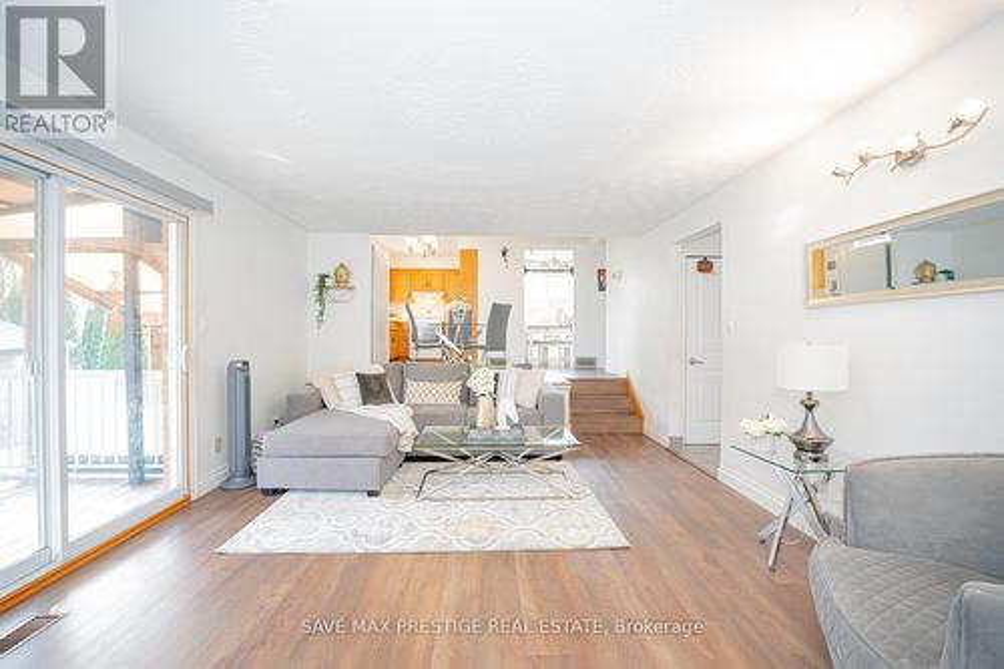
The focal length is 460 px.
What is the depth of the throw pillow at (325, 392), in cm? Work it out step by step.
Opposite edges: (318, 373), (338, 407)
Actual size ≈ 40.3 cm
Size in the image = √((338 − 318)² + (407 − 373)²) = 39 px
Depth = focal length × actual size ÷ size in the image = 460 × 40.3 ÷ 39 = 475.3 cm
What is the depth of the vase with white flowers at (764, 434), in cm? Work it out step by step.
Opposite edges: (738, 429), (790, 429)
Actual size ≈ 28.1 cm
Size in the image = 790 − 738 = 52 px
Depth = focal length × actual size ÷ size in the image = 460 × 28.1 ÷ 52 = 248.6 cm
